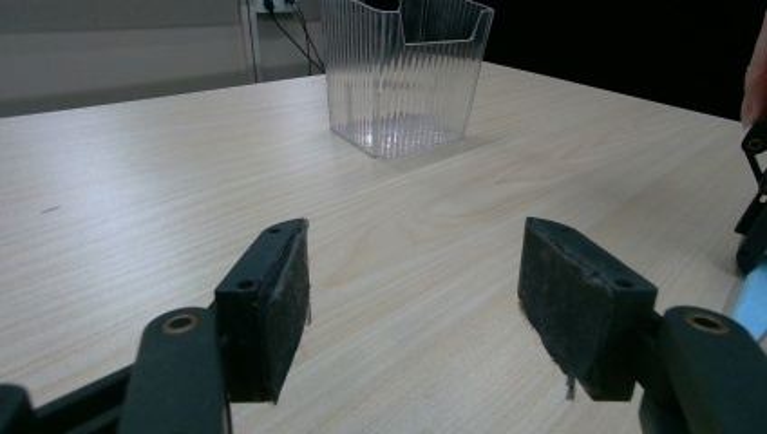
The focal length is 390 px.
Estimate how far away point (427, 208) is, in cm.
25.1
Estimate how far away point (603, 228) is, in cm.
24.2
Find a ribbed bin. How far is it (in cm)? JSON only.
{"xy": [404, 53], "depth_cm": 27.0}
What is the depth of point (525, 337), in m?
0.17
